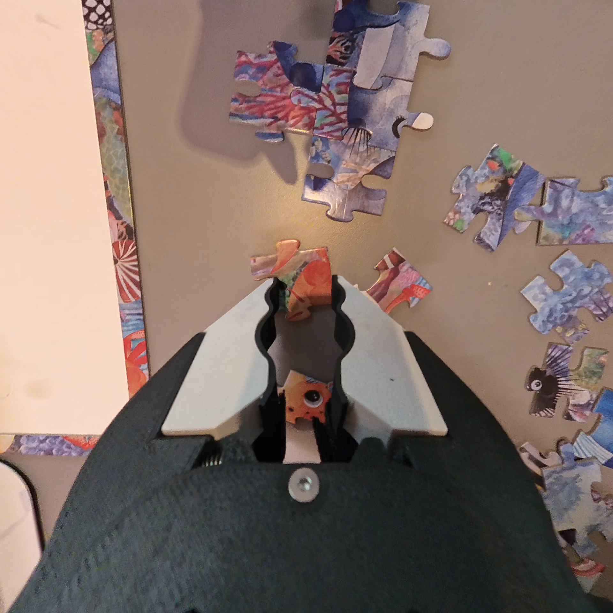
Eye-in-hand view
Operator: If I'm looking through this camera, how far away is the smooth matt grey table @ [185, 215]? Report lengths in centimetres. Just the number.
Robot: 15.1
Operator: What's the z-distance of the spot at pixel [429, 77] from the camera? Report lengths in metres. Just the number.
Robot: 0.136
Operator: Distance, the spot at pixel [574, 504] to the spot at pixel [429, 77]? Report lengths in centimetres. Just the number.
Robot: 27.7
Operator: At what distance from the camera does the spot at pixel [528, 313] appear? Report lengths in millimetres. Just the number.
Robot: 153
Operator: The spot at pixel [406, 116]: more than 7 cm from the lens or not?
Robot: Yep.
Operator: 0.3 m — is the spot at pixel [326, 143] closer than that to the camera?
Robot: Yep.
